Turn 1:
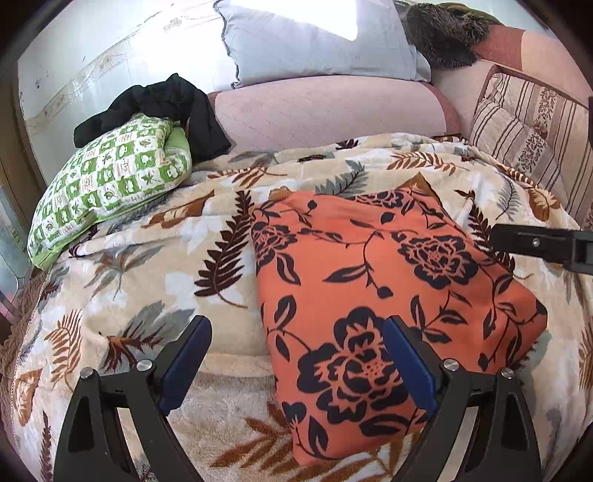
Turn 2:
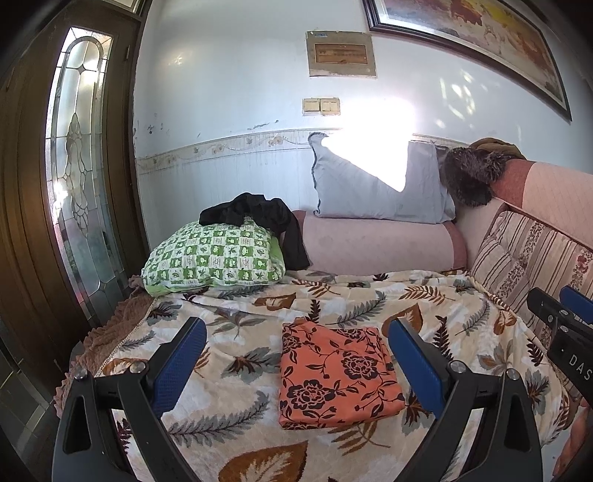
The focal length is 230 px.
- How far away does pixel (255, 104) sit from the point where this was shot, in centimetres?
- 91.9 cm
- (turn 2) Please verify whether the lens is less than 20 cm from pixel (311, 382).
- no
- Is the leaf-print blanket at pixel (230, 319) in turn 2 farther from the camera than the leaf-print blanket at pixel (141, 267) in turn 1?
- yes
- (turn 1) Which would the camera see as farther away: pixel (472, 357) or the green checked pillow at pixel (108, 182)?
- the green checked pillow at pixel (108, 182)
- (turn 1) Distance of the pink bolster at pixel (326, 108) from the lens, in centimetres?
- 45.8 cm
